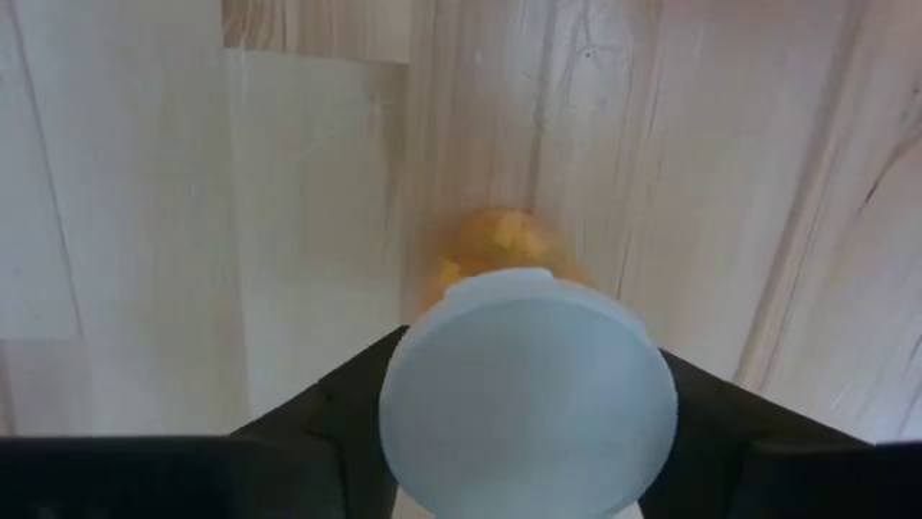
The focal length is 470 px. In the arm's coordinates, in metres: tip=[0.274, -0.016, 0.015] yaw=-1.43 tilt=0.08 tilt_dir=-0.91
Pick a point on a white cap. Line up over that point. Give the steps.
White cap: pixel (529, 388)
Spot straight below the gripper: (505, 341)
Gap right in the image ≈ -0.002 m
Gap up in the image ≈ 0.012 m, ignoring height (the point only appears below the landing spot because of the viewpoint)
Image right, in the arm's axes = (cos(yaw), sin(yaw)) = (cos(-1.43), sin(-1.43)) = (0.140, -0.990)
Image up, in the arm's axes = (-sin(yaw), cos(yaw)) = (0.990, 0.140)
Move = gap right · image right + gap up · image up = -0.002 · (0.140, -0.990) + 0.012 · (0.990, 0.140) = (0.012, 0.004) m
New position = tip + move = (0.274, -0.016) + (0.012, 0.004) = (0.286, -0.012) m
Distance to move = √(0.012² + 0.004²) = 0.013 m
Lined up to begin with (within 0.02 m)? 0.013 < 0.02, so yes
